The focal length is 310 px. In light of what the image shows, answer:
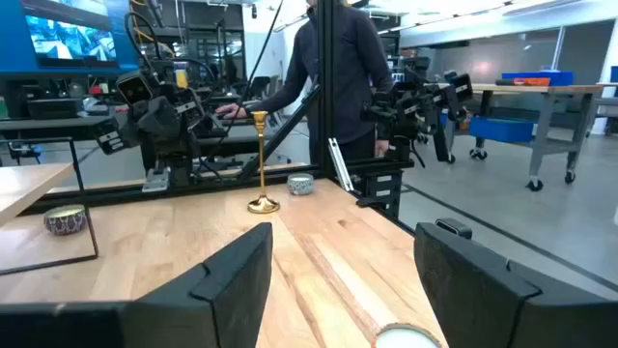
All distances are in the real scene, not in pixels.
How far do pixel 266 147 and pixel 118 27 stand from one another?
1.001m

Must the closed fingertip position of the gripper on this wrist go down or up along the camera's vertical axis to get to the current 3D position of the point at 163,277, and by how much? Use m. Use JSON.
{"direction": "down", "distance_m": 0.117}

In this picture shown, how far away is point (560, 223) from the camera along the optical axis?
228.8 centimetres

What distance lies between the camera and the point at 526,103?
340.8 cm

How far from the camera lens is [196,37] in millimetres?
4369

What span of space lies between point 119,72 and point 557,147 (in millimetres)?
3602

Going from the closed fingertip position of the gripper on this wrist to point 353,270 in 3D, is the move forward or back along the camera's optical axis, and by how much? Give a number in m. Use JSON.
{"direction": "forward", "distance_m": 0.328}

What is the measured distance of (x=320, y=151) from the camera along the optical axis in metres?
0.830

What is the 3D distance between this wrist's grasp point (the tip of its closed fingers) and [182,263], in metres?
0.408

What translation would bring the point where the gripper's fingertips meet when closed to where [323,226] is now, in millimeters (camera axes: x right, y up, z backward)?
(12, -70, -453)

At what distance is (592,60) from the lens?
403.0 cm

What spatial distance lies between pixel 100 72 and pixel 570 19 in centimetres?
548.4

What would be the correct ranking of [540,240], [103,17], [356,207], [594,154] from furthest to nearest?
[594,154], [540,240], [103,17], [356,207]

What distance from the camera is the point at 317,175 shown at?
2.743 ft

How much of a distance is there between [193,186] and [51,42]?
2.347ft

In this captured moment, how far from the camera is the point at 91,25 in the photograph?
1.117m

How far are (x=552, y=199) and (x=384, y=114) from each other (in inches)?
106.94

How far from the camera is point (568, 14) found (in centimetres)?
415.8

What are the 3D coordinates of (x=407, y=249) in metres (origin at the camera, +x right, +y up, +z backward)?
(0.149, -0.114, -0.488)

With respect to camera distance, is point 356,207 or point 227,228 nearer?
point 227,228

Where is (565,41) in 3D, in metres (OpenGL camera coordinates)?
(3.458, 1.852, -4.210)

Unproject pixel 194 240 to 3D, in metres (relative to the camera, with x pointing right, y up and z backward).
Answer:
(-0.194, -0.105, -0.517)

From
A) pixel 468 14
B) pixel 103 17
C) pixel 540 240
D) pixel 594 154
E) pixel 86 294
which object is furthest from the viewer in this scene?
pixel 468 14

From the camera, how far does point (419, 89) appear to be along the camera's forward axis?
2.504 ft

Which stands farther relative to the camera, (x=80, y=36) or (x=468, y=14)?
(x=468, y=14)

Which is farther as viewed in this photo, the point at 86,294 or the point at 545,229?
the point at 545,229

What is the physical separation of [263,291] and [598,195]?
3785 millimetres
